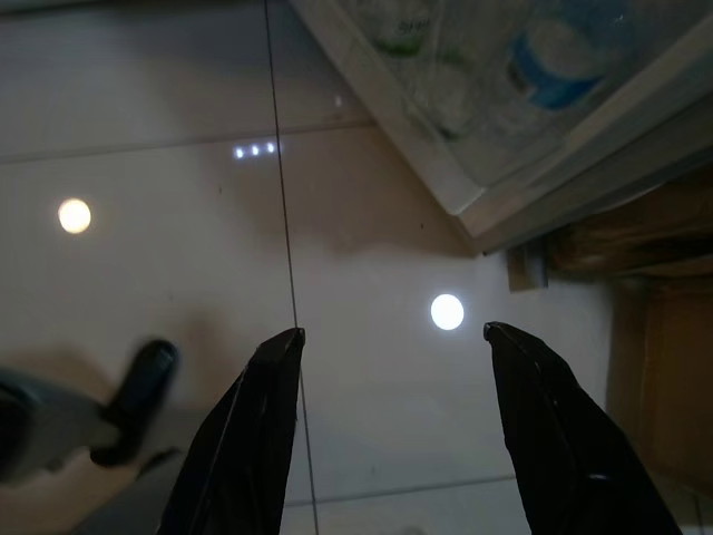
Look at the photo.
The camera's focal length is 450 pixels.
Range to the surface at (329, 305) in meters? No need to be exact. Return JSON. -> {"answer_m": 0.66}
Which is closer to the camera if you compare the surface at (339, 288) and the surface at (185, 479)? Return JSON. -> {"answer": "surface at (185, 479)"}
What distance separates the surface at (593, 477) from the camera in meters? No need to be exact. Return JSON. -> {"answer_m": 0.07}
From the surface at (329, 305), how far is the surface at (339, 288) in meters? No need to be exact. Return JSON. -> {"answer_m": 0.03}
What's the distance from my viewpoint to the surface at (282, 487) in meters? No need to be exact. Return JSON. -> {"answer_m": 0.09}
